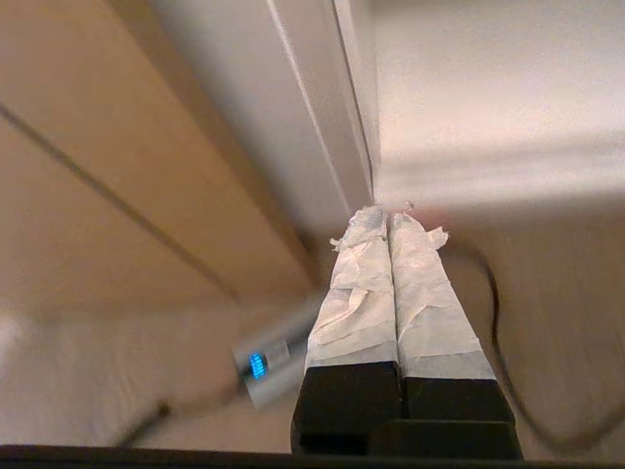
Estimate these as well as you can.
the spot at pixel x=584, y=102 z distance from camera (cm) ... 74
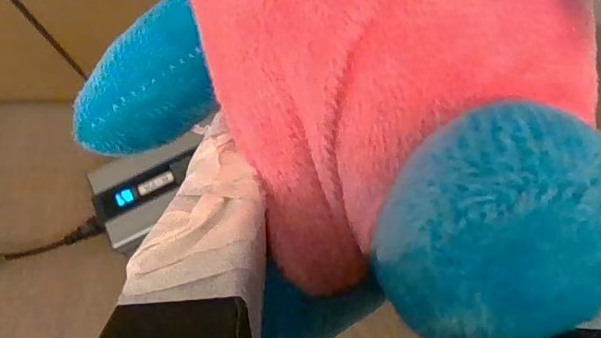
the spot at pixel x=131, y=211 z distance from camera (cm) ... 68
